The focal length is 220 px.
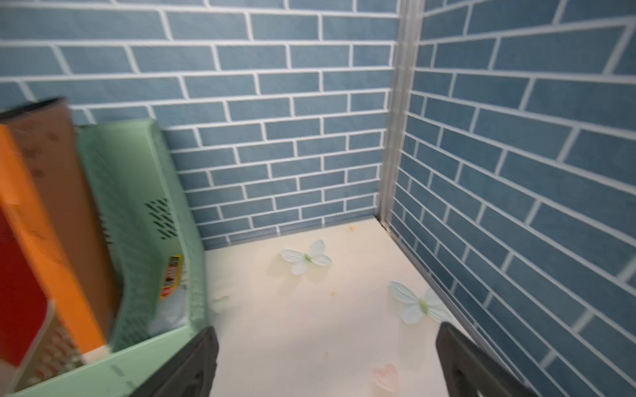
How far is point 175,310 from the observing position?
383 mm

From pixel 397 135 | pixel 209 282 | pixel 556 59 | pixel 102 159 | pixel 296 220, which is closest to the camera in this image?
pixel 556 59

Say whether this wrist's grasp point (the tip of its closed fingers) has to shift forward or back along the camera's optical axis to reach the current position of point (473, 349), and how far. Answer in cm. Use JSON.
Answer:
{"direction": "back", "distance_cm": 1.9}

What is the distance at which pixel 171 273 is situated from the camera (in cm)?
45.6

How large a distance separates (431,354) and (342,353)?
0.14 m

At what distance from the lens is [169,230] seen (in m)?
0.47

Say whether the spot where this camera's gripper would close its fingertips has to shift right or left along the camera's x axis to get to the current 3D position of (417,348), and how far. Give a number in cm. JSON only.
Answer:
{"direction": "right", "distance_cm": 14.9}

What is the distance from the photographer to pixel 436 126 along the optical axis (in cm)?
45.4

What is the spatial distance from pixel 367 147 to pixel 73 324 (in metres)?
0.54

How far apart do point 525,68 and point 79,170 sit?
581mm

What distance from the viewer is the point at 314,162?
52.5cm

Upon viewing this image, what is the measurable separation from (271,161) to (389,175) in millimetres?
295

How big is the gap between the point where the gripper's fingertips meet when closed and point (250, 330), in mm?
337

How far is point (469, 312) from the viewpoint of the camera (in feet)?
1.42

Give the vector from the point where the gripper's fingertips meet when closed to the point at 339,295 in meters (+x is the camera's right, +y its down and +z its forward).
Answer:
(0.035, 0.111, 0.335)

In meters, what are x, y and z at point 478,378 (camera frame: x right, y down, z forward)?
(0.048, 0.050, 0.069)

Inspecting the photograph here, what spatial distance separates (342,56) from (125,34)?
355 millimetres

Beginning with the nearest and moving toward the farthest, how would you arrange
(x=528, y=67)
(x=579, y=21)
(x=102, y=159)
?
(x=579, y=21) → (x=528, y=67) → (x=102, y=159)

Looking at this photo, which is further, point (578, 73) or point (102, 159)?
point (102, 159)

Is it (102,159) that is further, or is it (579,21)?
(102,159)

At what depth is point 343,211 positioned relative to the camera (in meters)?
0.61

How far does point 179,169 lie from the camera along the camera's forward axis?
1.509ft

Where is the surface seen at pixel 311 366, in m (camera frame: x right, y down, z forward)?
(-0.014, 0.222, 0.330)

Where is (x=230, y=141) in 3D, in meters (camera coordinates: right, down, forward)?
(-0.187, -0.124, 0.459)

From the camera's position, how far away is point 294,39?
39.8cm

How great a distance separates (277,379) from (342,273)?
0.21 m
